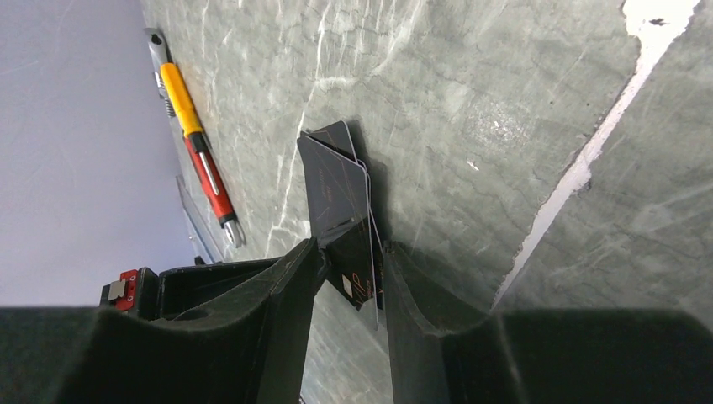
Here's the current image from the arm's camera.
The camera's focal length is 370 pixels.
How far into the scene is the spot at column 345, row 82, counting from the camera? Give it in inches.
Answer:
5.6 inches
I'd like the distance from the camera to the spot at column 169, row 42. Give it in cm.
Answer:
36.8 centimetres
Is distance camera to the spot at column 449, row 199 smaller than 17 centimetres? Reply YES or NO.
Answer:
YES
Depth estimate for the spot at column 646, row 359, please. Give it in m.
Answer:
0.030 metres
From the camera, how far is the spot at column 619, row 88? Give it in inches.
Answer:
2.7 inches
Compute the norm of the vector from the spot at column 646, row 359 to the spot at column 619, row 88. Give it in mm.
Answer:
58 millimetres
